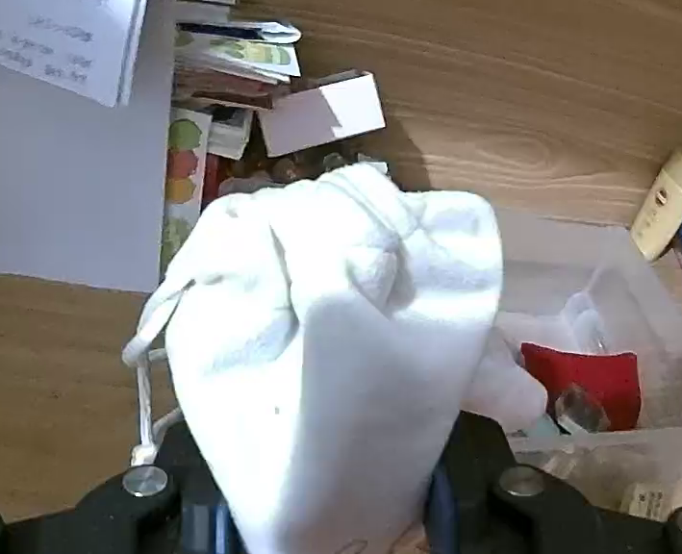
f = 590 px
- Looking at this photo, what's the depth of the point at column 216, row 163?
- 0.306 m
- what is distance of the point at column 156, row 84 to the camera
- 0.249 m
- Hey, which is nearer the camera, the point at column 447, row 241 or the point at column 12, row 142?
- the point at column 447, row 241
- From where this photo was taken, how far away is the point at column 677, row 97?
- 0.429 m
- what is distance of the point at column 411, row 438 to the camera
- 0.085 m
